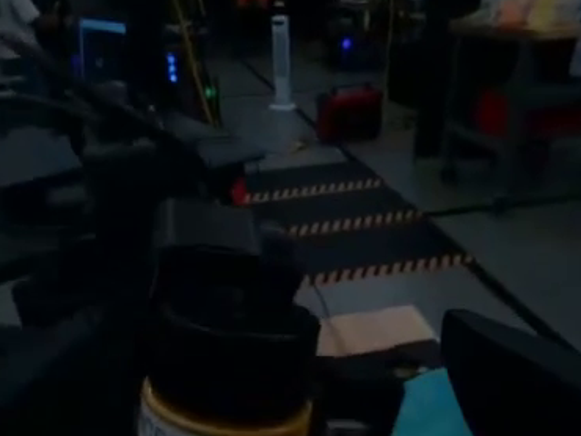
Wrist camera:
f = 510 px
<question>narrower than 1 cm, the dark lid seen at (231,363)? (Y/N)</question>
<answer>N.</answer>
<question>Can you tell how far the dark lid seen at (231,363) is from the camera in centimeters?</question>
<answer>Approximately 12.1 cm.</answer>
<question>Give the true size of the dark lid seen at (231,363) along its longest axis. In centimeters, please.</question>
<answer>Approximately 4.0 cm.</answer>
